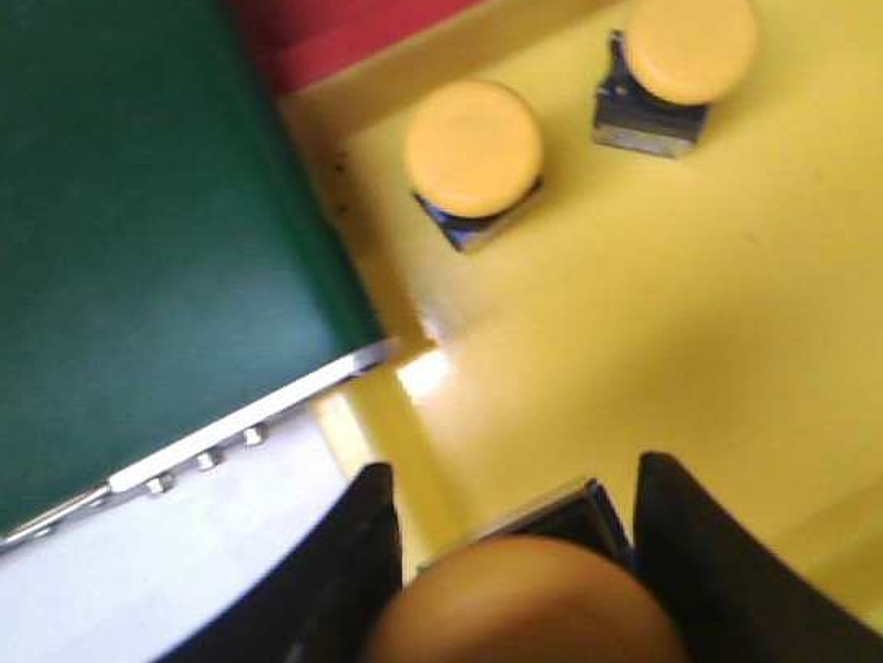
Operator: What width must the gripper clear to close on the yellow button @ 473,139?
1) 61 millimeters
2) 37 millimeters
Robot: 2) 37 millimeters
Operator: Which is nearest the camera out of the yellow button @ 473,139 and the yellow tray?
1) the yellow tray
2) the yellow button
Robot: 2) the yellow button
